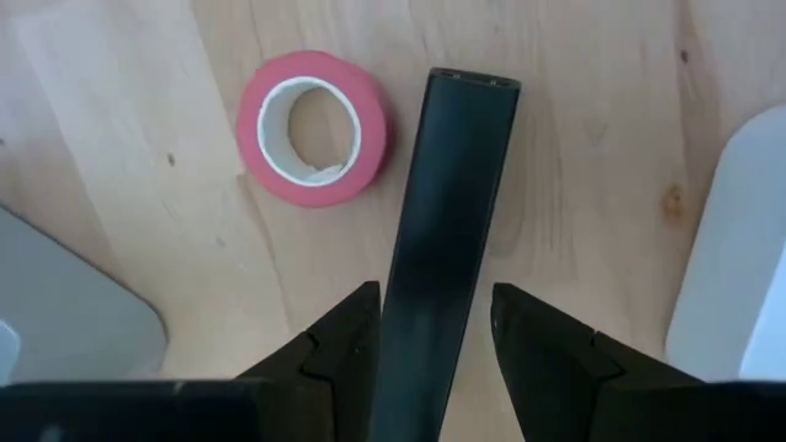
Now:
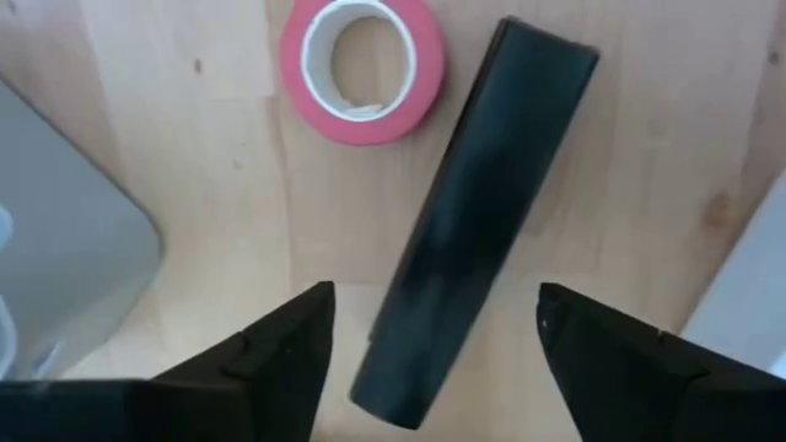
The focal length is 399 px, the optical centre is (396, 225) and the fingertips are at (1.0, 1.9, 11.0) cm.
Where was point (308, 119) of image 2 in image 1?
[275, 192]
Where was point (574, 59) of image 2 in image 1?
[496, 98]
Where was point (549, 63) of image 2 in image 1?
[475, 104]
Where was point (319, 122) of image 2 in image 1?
[285, 192]
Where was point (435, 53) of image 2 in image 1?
[376, 112]
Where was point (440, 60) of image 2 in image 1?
[382, 117]
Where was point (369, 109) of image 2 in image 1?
[331, 170]
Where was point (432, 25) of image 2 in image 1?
[370, 86]
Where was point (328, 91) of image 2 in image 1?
[290, 162]
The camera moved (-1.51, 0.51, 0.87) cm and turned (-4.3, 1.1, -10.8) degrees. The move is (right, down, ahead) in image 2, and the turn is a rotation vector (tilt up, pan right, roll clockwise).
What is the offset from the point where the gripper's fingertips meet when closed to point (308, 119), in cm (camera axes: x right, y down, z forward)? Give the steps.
In image 1: (275, 192)
Lens distortion: small
Without the rotation = (275, 192) rotated by (4.3, -1.1, 10.8) degrees = (277, 138)
Parallax in x = 277 - 308 = -31 px
Pixels from centre = 277 - 396 = -119 px
Depth = (focal length × move right - pixels from centre × move ahead) / parallax = (399 × (-1.51) - (-119) × 0.87) / (-31) = (-602.49 - (-103.53)) / (-31) = -498.96 / (-31) = 16.1 cm
Right of the camera = (x - centre x) × depth / focal length = (308 - 396) × 16.1 / 399 = -3.6 cm
Down from the camera = (y - centre y) × depth / focal length = (119 - 225) × 16.1 / 399 = -4.3 cm
Offset = (right, down, depth) - fingertips = (-3.6, -4.3, 16.1) - (1.0, 1.9, 11.0) = (-4.6, -6.2, 5.1) cm
If I closed now, would that point be between the fingertips? no
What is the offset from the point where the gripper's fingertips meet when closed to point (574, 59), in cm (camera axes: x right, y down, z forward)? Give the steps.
In image 1: (496, 98)
Lens distortion: small
Without the rotation = (496, 98) rotated by (4.3, -1.1, 10.8) degrees = (516, 86)
Parallax in x = 516 - 574 = -58 px
Pixels from centre = 516 - 396 = 120 px
Depth = (focal length × move right - pixels from centre × move ahead) / parallax = (399 × (-1.51) - 120 × 0.87) / (-58) = (-602.49 - 104.4) / (-58) = -706.89 / (-58) = 12.2 cm
Right of the camera = (x - centre x) × depth / focal length = (574 - 396) × 12.2 / 399 = 5.4 cm
Down from the camera = (y - centre y) × depth / focal length = (59 - 225) × 12.2 / 399 = -5.1 cm
Offset = (right, down, depth) - fingertips = (5.4, -5.1, 12.2) - (1.0, 1.9, 11.0) = (4.4, -7.0, 1.2) cm
If I closed now, would that point be between the fingertips? no
